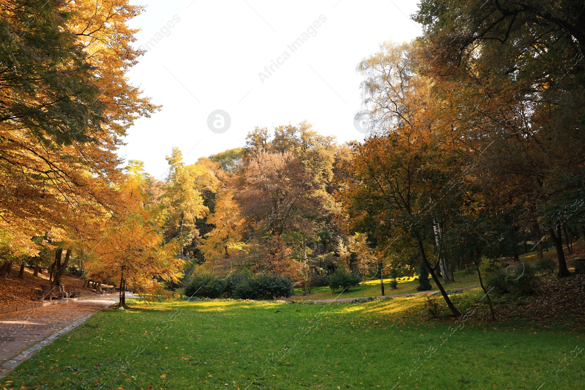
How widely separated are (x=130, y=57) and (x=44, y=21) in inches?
274

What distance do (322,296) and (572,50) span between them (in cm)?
1873

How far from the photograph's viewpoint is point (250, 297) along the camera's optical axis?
21.9 metres

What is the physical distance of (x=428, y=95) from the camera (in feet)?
63.6

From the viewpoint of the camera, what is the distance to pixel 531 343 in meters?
7.69

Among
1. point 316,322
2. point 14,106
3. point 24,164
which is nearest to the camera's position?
point 14,106

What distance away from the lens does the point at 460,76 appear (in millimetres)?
12188

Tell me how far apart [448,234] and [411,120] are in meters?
10.9

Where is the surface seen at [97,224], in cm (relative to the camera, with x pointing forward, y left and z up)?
(1152, 704, -108)

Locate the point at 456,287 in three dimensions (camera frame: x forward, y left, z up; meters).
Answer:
(17.91, -9.20, -5.17)

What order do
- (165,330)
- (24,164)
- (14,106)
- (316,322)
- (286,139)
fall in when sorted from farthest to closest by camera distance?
(286,139), (316,322), (165,330), (24,164), (14,106)

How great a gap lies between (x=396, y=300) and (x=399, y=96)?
1253 cm

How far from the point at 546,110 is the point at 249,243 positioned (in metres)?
21.1

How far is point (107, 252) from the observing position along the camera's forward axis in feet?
47.0

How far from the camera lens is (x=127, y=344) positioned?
7754mm

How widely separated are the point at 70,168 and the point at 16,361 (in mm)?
5756

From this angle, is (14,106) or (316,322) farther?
(316,322)

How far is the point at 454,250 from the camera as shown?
32.9ft

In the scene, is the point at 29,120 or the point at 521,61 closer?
the point at 29,120

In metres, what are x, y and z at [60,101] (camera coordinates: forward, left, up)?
(6.25, 4.54, 1.84)

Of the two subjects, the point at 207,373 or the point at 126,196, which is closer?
the point at 207,373

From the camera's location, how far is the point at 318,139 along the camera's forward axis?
114 ft

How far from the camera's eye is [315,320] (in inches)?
499
